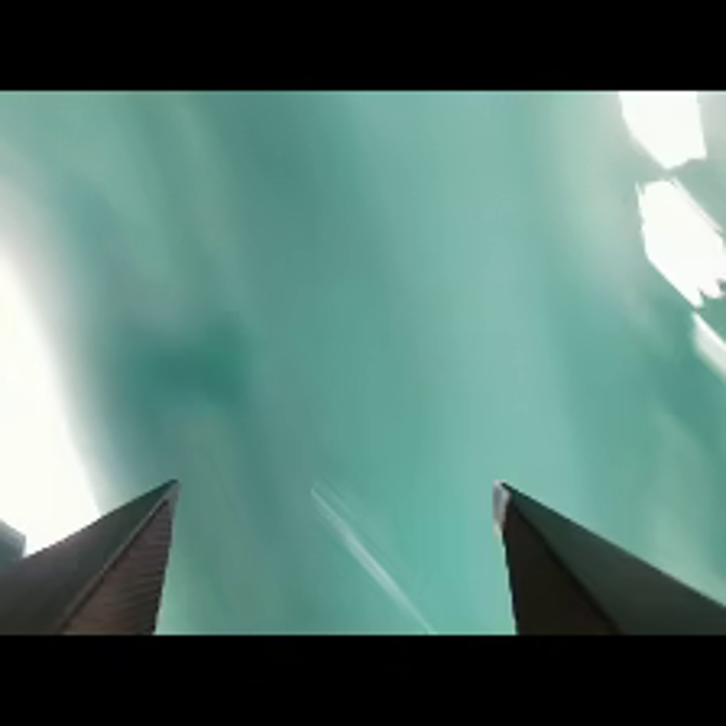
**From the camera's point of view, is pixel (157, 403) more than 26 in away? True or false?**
false

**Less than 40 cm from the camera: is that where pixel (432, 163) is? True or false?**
true

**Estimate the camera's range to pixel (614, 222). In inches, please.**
11.9

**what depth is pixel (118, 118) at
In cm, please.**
24.3

